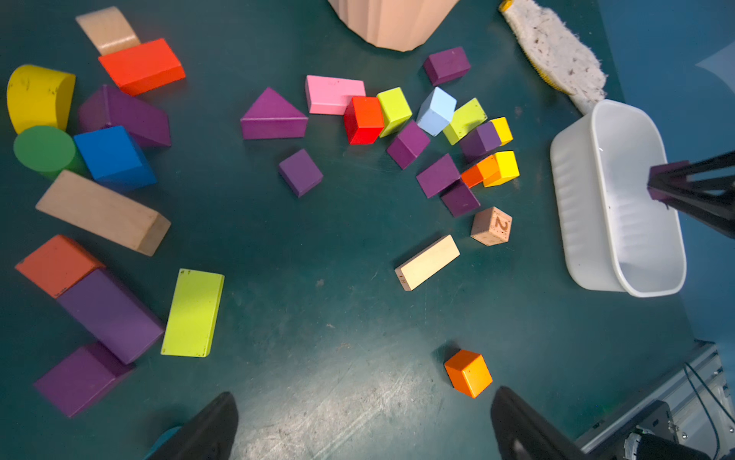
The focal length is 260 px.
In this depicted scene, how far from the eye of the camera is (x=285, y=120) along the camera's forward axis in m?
0.225

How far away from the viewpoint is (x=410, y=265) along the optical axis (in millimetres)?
263

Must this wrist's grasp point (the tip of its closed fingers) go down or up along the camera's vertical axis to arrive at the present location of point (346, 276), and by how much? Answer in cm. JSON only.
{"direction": "up", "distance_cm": 2.5}

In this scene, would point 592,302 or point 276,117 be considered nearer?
point 276,117

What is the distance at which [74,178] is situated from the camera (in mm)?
169

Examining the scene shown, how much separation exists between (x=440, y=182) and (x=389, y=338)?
0.549 feet

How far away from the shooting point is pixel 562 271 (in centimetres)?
36.3

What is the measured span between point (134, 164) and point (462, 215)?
31.2 cm

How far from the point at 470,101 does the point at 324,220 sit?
0.775 feet

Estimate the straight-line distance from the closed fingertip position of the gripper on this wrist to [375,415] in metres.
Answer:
0.180

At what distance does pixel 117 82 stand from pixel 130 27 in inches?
2.30

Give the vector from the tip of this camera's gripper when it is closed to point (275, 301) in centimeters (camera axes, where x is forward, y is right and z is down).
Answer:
(13.3, -7.7, -0.8)

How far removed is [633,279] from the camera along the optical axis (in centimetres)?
37.7

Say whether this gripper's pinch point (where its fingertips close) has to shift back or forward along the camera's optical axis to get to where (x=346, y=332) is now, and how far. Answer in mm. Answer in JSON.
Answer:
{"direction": "forward", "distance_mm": 151}

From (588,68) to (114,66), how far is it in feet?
2.067

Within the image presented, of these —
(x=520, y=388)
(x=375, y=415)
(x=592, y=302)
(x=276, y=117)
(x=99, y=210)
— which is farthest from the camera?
(x=592, y=302)

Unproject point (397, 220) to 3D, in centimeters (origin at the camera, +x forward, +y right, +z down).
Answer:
(28.1, 3.9, -3.0)

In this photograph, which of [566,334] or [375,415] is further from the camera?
[566,334]

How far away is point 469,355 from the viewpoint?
27.0 centimetres

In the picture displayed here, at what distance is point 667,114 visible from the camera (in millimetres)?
460

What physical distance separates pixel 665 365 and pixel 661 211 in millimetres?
246

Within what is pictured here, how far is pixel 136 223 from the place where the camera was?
0.178 m

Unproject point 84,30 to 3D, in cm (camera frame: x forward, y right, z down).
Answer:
(19.1, -20.5, -15.2)

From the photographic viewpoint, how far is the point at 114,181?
185 mm

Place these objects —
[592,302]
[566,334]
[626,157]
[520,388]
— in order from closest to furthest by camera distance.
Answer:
1. [520,388]
2. [566,334]
3. [592,302]
4. [626,157]

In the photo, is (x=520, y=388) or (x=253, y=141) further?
(x=520, y=388)

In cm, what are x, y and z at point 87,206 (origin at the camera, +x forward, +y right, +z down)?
(17.0, -18.1, -2.7)
